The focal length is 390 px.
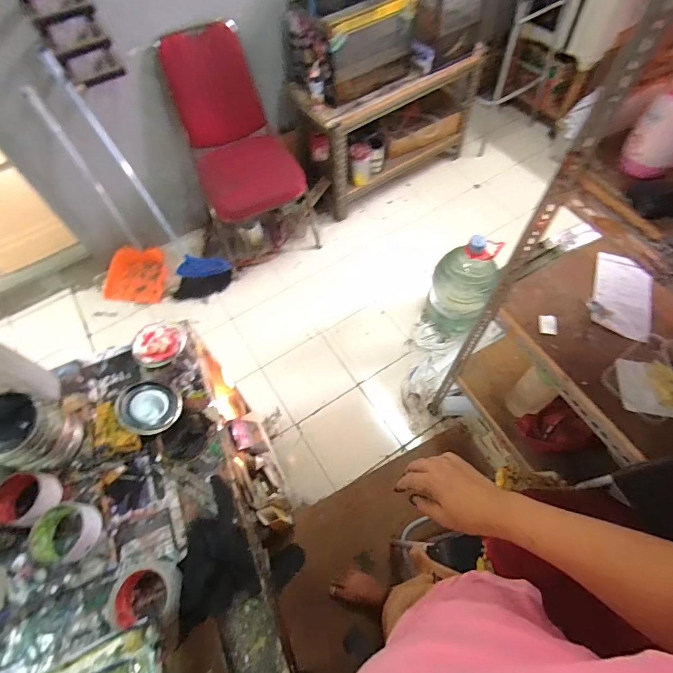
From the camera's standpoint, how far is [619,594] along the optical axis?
358 mm

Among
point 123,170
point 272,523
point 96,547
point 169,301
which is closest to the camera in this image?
point 96,547

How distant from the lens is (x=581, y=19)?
76.85 inches

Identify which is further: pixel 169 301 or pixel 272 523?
pixel 169 301

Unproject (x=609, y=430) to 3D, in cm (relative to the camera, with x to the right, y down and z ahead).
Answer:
(50.8, 17.5, 72.0)

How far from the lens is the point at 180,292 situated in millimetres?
1944

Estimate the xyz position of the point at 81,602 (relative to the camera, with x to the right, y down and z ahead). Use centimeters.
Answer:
(-39.0, 40.7, 59.2)

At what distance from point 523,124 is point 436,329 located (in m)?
1.63

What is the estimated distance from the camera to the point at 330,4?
1.51 m

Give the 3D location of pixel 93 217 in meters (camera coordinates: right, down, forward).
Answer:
(-1.095, -0.536, 1.746)

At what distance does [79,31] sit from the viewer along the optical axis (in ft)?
4.32

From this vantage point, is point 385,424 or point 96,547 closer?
point 96,547

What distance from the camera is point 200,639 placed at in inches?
27.20

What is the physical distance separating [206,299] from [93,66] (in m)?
0.98

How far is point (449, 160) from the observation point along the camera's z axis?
2.28m

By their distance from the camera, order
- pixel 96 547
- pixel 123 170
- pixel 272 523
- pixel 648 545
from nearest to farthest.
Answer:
pixel 648 545
pixel 96 547
pixel 272 523
pixel 123 170

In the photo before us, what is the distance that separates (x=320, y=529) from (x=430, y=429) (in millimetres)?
559

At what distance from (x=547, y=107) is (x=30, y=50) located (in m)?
2.49

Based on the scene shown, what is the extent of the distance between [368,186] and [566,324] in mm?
1510

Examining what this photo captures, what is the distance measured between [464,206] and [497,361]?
1233mm

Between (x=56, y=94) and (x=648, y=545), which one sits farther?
(x=56, y=94)

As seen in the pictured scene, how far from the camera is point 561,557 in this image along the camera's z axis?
396mm

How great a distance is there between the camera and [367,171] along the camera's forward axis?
201.6cm
